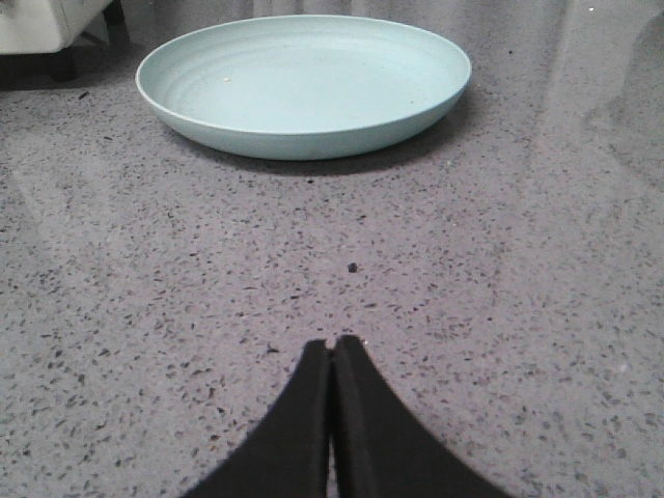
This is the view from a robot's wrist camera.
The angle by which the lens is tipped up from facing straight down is 51 degrees.
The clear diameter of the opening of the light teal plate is 7.5 inches.
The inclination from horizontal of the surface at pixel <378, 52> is 29 degrees.
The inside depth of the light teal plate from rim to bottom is 0.9 inches.
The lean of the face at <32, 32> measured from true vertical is 2 degrees.
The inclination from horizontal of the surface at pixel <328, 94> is 1 degree.
